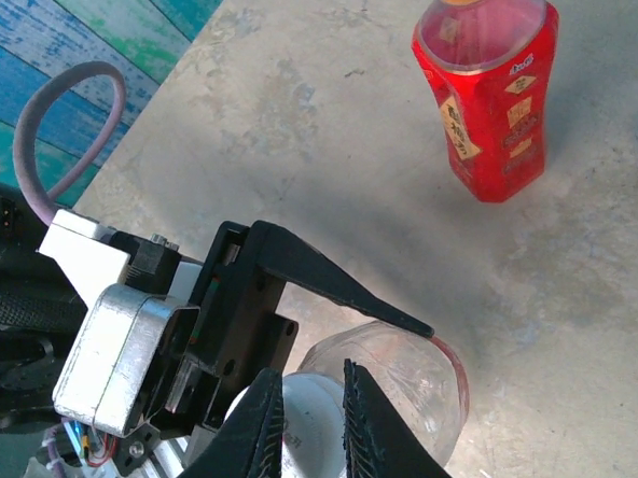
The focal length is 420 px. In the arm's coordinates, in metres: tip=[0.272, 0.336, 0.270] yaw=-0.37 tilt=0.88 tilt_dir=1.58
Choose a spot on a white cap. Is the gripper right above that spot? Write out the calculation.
White cap: pixel (313, 429)
Where the gripper would land: (330, 388)
Offset right in the image: about -0.003 m
Offset up in the image: about -0.009 m
Image right, in the arm's axes = (cos(yaw), sin(yaw)) = (cos(-0.37), sin(-0.37)) = (0.932, -0.362)
Image up, in the arm's axes = (-sin(yaw), cos(yaw)) = (0.362, 0.932)
Move = offset right * image right + offset up * image up = -0.003 * (0.932, -0.362) + (-0.009) * (0.362, 0.932) = (-0.006, -0.007) m
Goal = tip + move = (0.272, 0.336) + (-0.006, -0.007) = (0.266, 0.329) m
Distance to move = sqrt((-0.006)^2 + (-0.007)^2) = 0.009 m
Lined up (within 0.02 m)? 0.009 < 0.02, so yes
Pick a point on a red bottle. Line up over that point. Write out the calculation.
Red bottle: pixel (487, 108)
Where the gripper would land: (330, 388)
Offset right in the image: about 0.047 m
Offset up in the image: about 0.138 m
Image right, in the arm's axes = (cos(yaw), sin(yaw)) = (cos(-0.37), sin(-0.37)) = (0.932, -0.362)
Image up, in the arm's axes = (-sin(yaw), cos(yaw)) = (0.362, 0.932)
Move = offset right * image right + offset up * image up = 0.047 * (0.932, -0.362) + 0.138 * (0.362, 0.932) = (0.094, 0.112) m
Goal = tip + move = (0.272, 0.336) + (0.094, 0.112) = (0.366, 0.448) m
Distance to move = sqrt(0.094^2 + 0.112^2) = 0.146 m
Lined up to begin with (within 0.02 m)? 0.146 >= 0.02, so no
